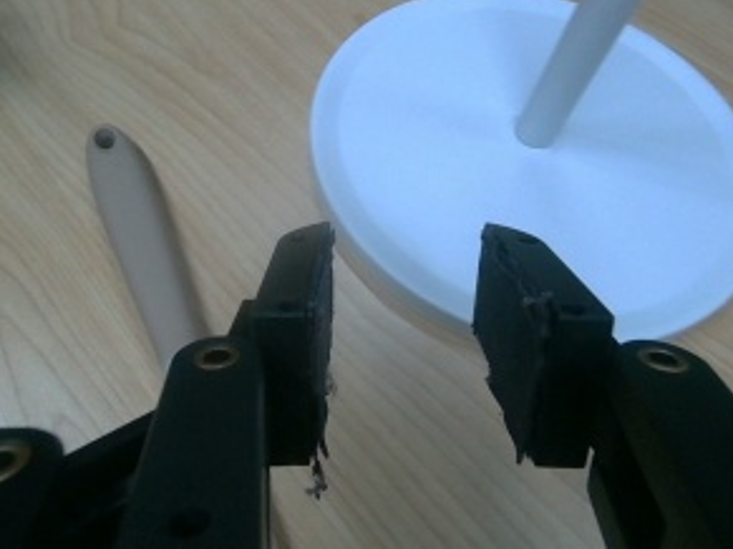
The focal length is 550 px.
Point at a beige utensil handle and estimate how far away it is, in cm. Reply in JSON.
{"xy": [127, 190], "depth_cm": 22.0}
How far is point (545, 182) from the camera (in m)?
0.241
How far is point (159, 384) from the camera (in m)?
0.197
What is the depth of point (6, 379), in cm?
19.5
